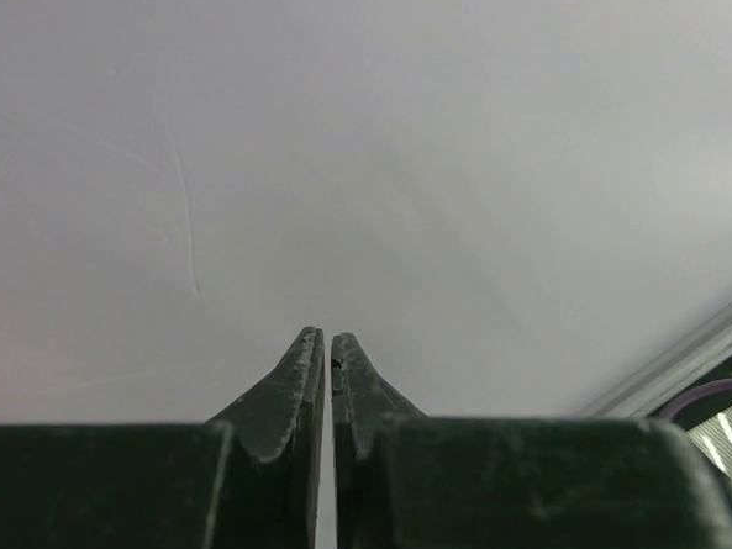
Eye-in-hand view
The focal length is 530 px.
Prompt: hey which is further back, the surface at (62, 288) or the surface at (701, 280)
(A) the surface at (701, 280)
(B) the surface at (62, 288)
Response: A

Prompt: How much farther into the scene does the surface at (611, 257) lie than the surface at (488, 181)?
(A) 7.7 centimeters
(B) 13.0 centimeters
Response: A

Prompt: Which one is more in the foreground, the surface at (505, 396) or the surface at (637, 116)?
(A) the surface at (637, 116)
(B) the surface at (505, 396)
Response: A

Prompt: Tell me the distance from the camera to the surface at (636, 222).
(A) 50.4 centimeters
(B) 80.8 centimeters
Response: A

